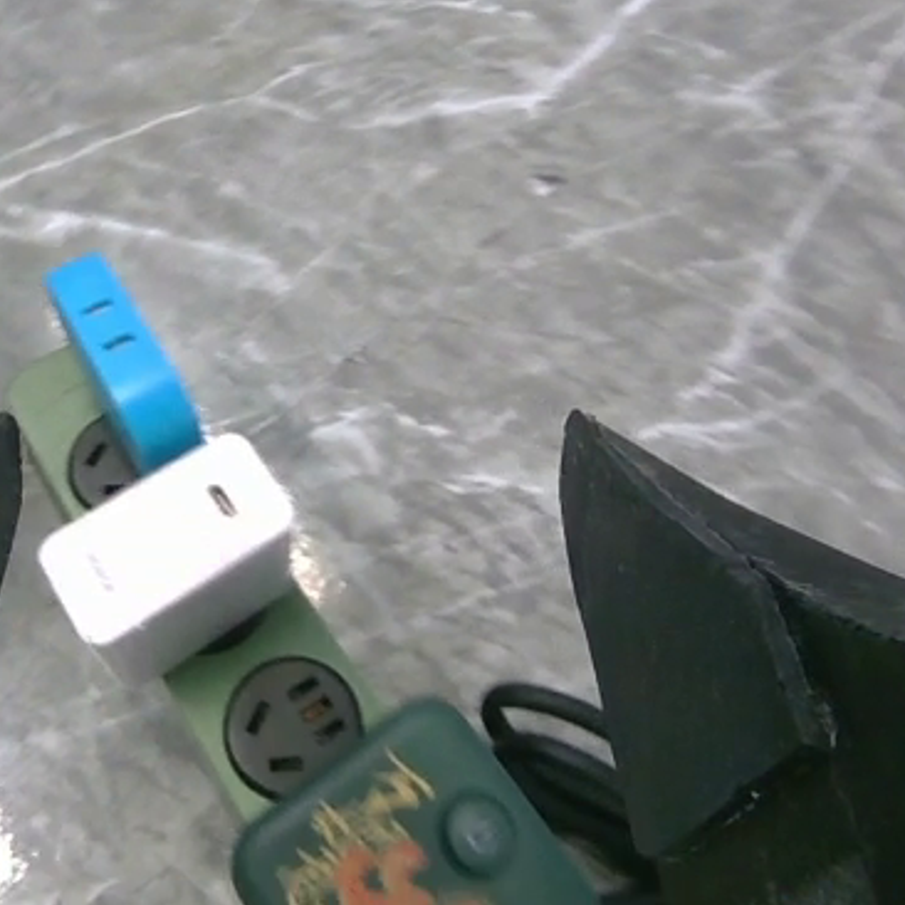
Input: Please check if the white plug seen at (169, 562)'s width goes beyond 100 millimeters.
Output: no
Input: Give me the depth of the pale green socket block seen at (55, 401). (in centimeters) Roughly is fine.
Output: Somewhere near 30 centimeters.
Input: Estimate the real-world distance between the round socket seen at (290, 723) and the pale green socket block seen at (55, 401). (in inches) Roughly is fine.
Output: My estimate is 5 inches.
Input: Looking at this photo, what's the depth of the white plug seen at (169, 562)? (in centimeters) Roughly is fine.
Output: About 22 centimeters from the camera.
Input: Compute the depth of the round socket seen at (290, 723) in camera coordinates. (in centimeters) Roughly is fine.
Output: Looks like 25 centimeters.
